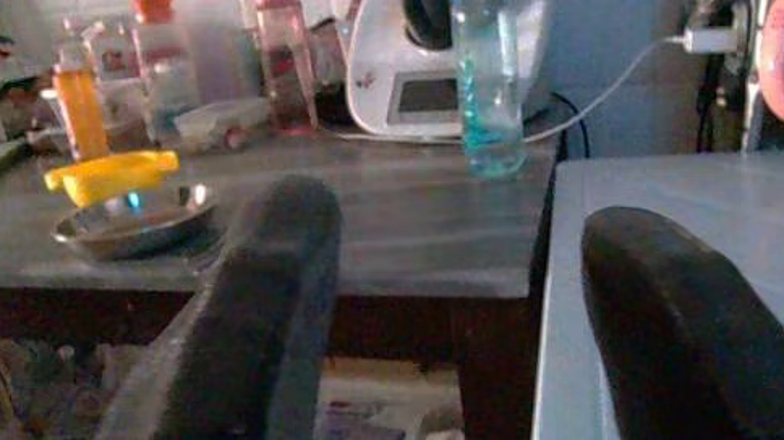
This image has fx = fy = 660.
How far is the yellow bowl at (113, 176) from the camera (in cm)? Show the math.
Real size ≈ 12.6 cm
Edge pixels: (59, 190), (176, 160)
Size in pixels = √((176 − 59)² + (190 − 160)²) = 121 px
Depth = focal length × real size ÷ size in pixels = 660 × 12.6 ÷ 121 = 68.7 cm
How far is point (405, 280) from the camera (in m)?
0.49
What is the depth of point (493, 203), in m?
0.62
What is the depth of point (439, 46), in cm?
88.2
